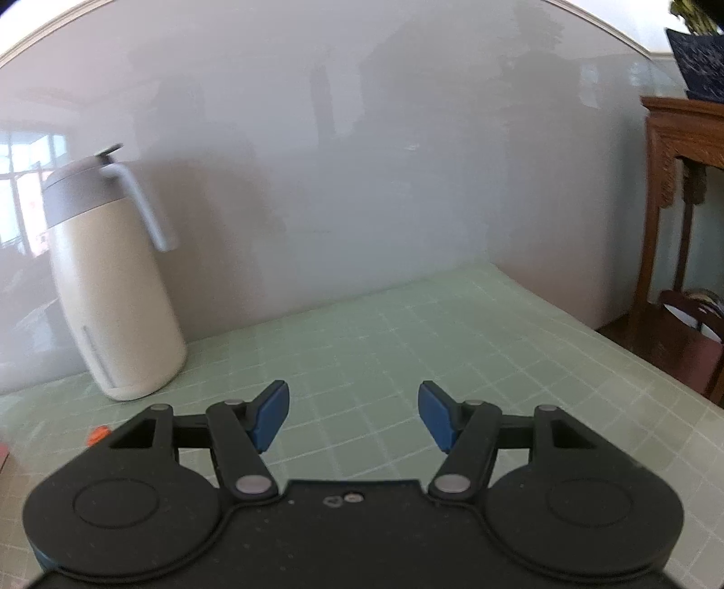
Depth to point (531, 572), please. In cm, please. 3.3cm
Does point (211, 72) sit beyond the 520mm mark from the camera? no
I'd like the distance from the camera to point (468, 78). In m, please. 0.404m
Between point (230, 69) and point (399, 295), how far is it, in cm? 37.6cm
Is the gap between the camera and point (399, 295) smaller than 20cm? no
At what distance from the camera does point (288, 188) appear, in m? 0.402m
